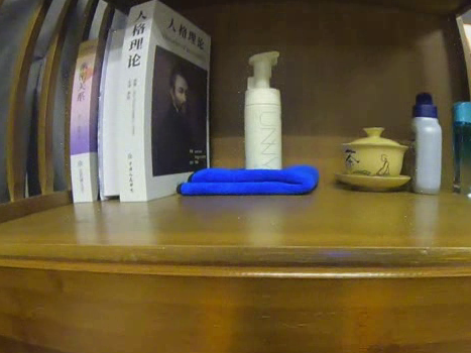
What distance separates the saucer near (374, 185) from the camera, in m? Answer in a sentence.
In this image, the depth of the saucer near (374, 185) is roughly 0.339 meters.
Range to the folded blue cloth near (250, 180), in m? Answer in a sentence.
The depth of the folded blue cloth near (250, 180) is 0.338 meters.
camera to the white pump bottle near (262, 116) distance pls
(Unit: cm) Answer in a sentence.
The estimated depth of the white pump bottle near (262, 116) from the camera is 38.4 centimeters.
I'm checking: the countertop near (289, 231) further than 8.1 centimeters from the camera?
yes
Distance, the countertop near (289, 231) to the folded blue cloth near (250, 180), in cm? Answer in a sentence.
A straight line from the countertop near (289, 231) to the folded blue cloth near (250, 180) would be 18.6 centimeters long.
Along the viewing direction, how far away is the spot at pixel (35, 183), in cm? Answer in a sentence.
From the lens, the spot at pixel (35, 183) is about 32.0 centimeters away.
